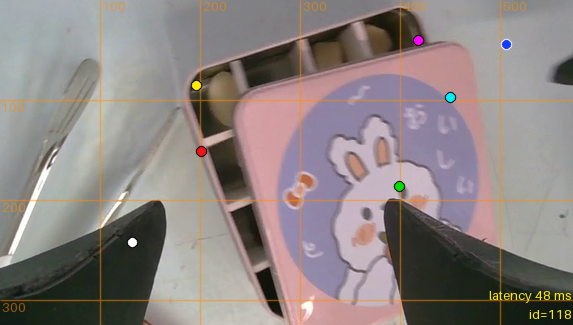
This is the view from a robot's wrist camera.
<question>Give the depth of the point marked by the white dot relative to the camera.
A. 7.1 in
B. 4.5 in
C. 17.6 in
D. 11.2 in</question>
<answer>B</answer>
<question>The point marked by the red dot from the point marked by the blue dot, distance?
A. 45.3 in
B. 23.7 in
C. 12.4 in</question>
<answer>C</answer>
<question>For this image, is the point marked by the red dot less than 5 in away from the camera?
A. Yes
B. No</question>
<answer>B</answer>
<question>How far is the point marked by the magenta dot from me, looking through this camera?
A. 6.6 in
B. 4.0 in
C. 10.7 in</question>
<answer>C</answer>
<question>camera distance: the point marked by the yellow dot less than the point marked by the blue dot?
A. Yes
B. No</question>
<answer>A</answer>
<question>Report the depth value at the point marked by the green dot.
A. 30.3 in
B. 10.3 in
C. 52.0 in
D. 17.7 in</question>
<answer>B</answer>
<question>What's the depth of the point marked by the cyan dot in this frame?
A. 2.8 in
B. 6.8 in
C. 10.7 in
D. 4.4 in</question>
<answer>C</answer>
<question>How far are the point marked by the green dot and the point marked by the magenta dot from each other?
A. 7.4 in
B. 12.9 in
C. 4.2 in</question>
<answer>C</answer>
